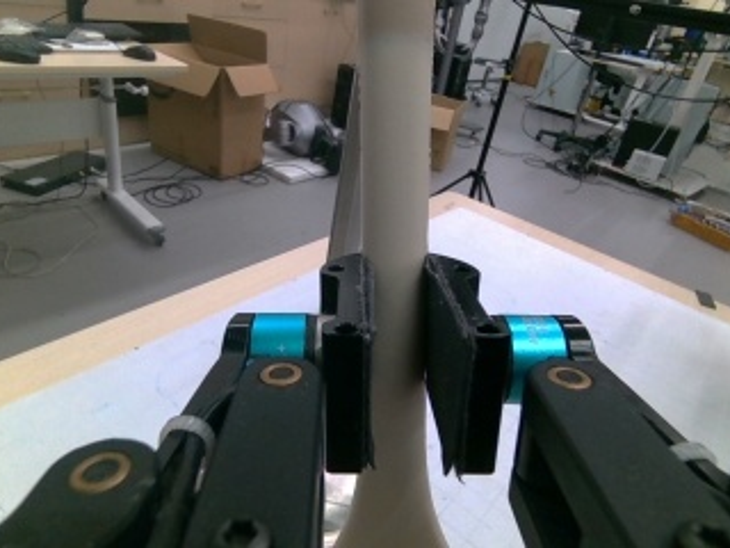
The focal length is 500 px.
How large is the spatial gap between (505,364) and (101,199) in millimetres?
2231

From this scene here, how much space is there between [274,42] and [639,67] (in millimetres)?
2710

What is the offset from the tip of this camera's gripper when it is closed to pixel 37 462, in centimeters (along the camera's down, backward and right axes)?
(12.3, -21.7, -23.1)

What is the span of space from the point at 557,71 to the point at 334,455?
5072 mm

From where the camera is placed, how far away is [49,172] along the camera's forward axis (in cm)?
201.6

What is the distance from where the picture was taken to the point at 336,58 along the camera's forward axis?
10.973 feet

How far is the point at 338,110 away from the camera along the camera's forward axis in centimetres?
333.0

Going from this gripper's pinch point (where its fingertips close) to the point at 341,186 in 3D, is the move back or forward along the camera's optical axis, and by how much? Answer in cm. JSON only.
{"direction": "forward", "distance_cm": 14.5}

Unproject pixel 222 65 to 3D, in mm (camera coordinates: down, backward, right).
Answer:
(-949, -2221, -648)

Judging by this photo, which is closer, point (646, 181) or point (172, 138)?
point (172, 138)

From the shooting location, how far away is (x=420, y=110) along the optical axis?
0.309 feet

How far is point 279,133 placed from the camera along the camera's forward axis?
2597 mm

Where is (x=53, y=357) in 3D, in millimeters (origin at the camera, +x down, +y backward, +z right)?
(75, -431, -279)

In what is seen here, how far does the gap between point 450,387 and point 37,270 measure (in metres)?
1.795

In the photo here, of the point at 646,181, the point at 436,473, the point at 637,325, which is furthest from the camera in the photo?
the point at 646,181

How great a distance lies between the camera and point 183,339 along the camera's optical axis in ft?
1.514

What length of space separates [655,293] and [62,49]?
1.588 metres

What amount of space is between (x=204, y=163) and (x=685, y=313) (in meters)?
2.162

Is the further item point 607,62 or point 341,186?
point 607,62

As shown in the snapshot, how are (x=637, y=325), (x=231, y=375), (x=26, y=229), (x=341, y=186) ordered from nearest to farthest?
(x=231, y=375) < (x=341, y=186) < (x=637, y=325) < (x=26, y=229)

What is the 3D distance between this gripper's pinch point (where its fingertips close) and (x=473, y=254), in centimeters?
62.2

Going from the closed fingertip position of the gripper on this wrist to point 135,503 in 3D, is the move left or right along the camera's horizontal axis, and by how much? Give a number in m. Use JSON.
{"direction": "left", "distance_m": 0.030}

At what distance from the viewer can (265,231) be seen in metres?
2.008

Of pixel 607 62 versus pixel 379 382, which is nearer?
pixel 379 382

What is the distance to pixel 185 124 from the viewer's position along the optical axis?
2.318 metres

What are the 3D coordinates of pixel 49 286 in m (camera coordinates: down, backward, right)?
(0.039, -1.482, -0.972)

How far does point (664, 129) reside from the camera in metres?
3.274
